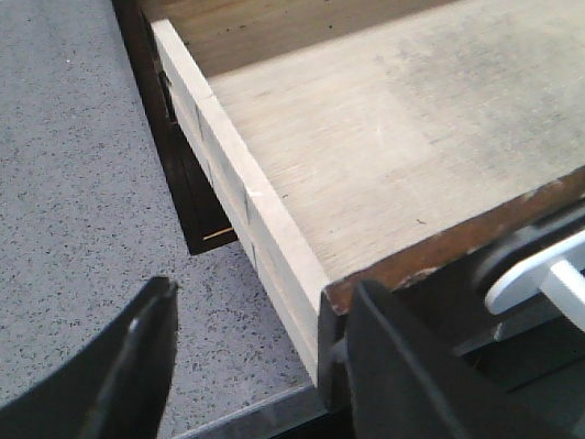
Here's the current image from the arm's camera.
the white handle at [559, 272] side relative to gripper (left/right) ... Right.
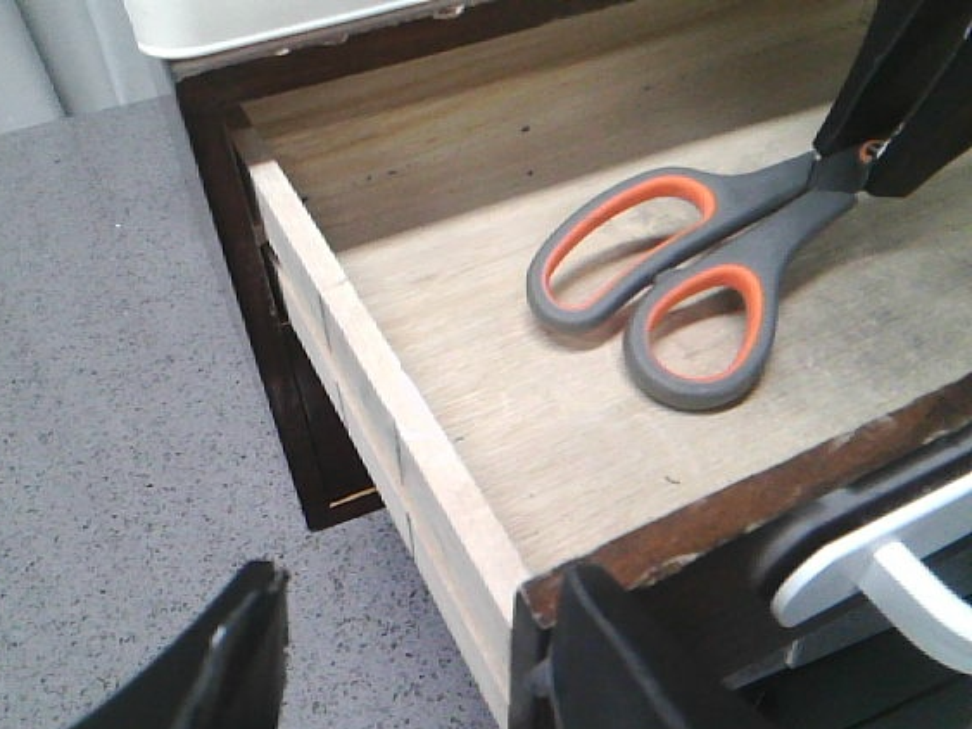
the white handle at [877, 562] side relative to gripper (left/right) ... Right.
